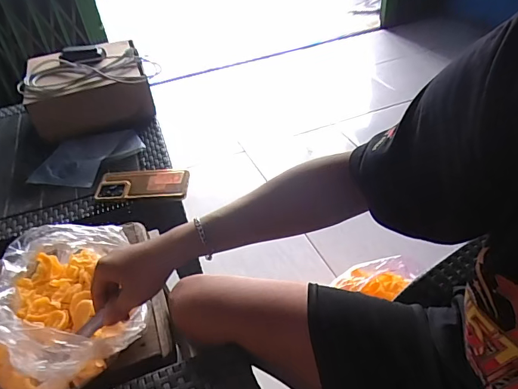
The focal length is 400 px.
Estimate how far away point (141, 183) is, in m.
0.772
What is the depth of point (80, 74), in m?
0.901
